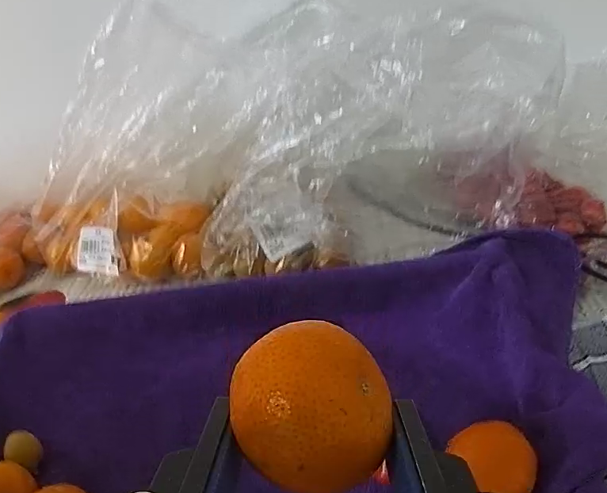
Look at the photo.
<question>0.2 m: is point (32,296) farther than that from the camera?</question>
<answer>Yes</answer>
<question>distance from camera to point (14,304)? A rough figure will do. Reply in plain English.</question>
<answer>The depth of point (14,304) is 0.37 m.</answer>
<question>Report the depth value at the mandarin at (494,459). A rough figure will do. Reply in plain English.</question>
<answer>From the viewpoint of this photo, the mandarin at (494,459) is 0.17 m away.</answer>
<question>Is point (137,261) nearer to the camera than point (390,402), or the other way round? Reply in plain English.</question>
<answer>Checking point (390,402) against point (137,261), the one with less depth is point (390,402).</answer>
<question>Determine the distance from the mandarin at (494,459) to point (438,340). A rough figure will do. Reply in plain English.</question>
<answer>Point (438,340) lies at a distance from the mandarin at (494,459) of about 0.10 m.</answer>
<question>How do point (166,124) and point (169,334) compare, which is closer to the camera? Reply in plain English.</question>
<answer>In the comparison between point (166,124) and point (169,334), the closer to the camera is point (169,334).</answer>
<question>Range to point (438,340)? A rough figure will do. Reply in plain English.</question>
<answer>From the lens, point (438,340) is about 0.27 m away.</answer>
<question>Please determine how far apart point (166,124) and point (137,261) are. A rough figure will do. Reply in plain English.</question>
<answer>The real-world distance between point (166,124) and point (137,261) is approximately 0.11 m.</answer>
